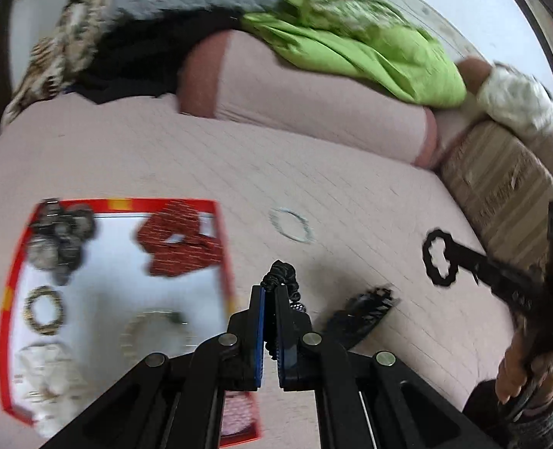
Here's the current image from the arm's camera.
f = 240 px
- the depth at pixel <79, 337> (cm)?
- 14.5 centimetres
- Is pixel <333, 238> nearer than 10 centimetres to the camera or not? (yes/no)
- No
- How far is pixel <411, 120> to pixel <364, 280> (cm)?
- 55.4 centimetres
